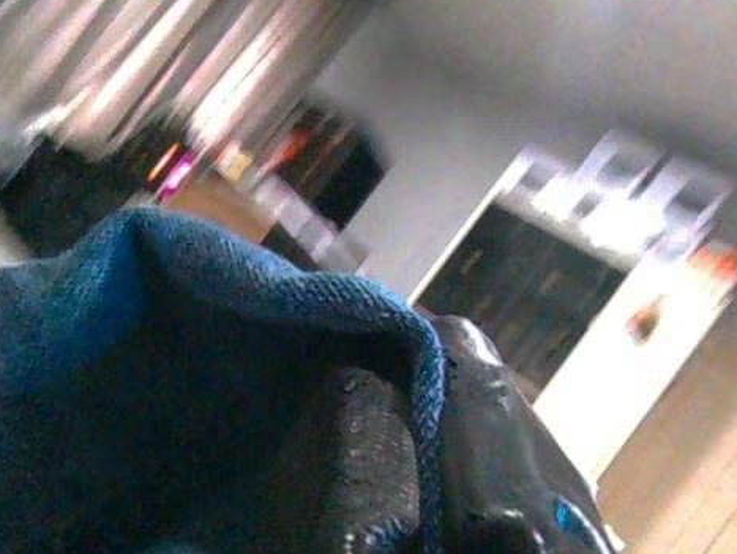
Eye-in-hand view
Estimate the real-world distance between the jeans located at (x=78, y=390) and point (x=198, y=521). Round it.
3cm
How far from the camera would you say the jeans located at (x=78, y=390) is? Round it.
9cm
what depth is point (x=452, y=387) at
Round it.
7cm
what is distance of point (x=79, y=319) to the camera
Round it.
9cm
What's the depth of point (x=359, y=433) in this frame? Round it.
6cm
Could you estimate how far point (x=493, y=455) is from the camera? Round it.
6cm
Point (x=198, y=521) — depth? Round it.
10cm
